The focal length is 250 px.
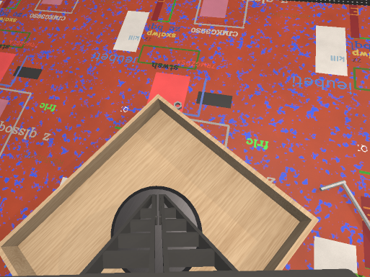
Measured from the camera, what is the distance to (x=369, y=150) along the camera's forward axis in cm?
28.8

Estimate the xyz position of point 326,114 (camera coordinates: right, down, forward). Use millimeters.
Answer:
(162, -28, 305)

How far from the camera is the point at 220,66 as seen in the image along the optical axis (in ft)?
1.099

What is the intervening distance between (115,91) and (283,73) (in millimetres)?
221

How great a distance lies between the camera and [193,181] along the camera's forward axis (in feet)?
0.900

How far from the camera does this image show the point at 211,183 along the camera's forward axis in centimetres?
27.3

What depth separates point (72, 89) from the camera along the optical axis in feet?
1.073

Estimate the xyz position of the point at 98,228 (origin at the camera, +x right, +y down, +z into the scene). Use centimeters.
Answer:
(-9.4, 9.7, 25.6)

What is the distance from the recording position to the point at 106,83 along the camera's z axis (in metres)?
0.329

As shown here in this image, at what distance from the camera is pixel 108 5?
38.7 cm

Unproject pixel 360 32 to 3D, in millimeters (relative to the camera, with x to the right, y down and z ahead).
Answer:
(230, -141, 349)

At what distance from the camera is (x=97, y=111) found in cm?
31.3

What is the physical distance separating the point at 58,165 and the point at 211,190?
7.26 inches

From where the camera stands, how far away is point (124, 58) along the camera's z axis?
0.345 meters
